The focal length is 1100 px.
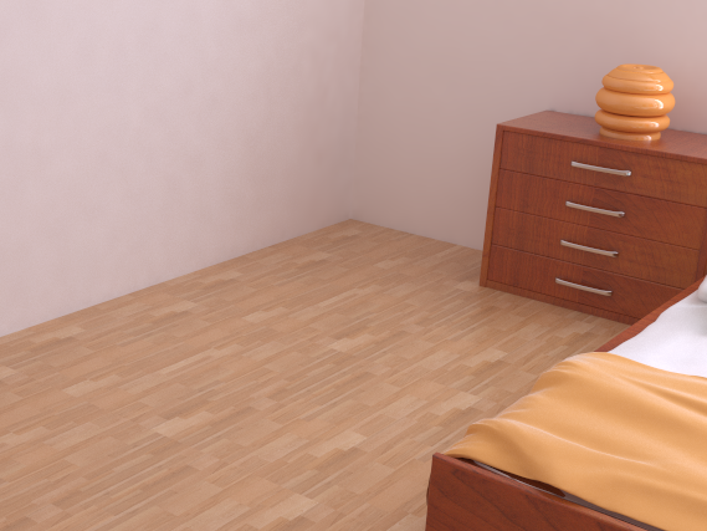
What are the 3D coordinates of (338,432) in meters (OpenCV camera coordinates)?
(-0.04, 0.46, 3.02)

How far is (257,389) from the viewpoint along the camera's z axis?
3.24 m

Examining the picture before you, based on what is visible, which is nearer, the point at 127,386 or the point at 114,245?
the point at 127,386

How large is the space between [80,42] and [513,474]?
6.79 ft

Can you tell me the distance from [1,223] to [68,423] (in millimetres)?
794

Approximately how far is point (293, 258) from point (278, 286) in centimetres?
36

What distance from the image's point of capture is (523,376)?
347cm

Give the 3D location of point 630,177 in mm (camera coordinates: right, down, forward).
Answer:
(932, -295, 3845)

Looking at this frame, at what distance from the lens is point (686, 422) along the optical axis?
2430mm

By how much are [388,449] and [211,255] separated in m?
1.60

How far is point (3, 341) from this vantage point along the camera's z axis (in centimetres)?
346

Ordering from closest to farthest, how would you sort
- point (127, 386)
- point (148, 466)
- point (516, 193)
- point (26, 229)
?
point (148, 466) → point (127, 386) → point (26, 229) → point (516, 193)

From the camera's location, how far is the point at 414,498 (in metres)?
2.71

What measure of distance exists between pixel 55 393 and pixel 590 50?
2.38 m

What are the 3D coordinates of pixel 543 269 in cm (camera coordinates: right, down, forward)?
(69, 2, 411)

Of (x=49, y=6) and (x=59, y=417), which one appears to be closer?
(x=59, y=417)

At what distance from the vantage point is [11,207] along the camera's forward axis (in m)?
3.42

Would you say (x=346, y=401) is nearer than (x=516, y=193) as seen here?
Yes

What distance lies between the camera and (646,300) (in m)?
3.91

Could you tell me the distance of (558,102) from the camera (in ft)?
14.3

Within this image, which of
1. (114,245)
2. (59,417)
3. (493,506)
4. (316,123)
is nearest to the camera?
(493,506)

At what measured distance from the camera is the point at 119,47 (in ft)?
12.0

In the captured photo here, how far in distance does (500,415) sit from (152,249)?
6.23 ft
